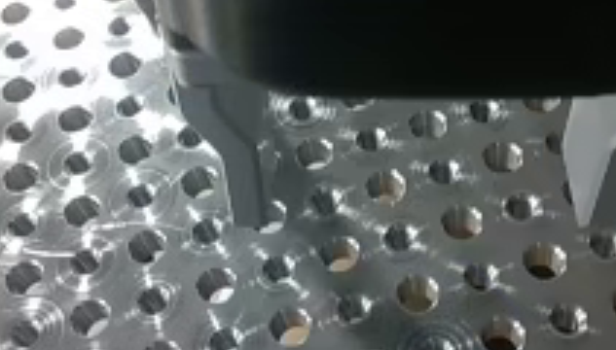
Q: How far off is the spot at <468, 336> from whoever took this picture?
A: 0.184 m
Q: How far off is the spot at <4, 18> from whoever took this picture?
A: 0.254 m
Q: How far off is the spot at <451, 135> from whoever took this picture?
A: 0.211 m
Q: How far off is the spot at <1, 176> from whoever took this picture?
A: 0.224 m
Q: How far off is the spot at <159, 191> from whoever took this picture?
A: 0.215 m
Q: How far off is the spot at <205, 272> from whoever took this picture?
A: 0.201 m
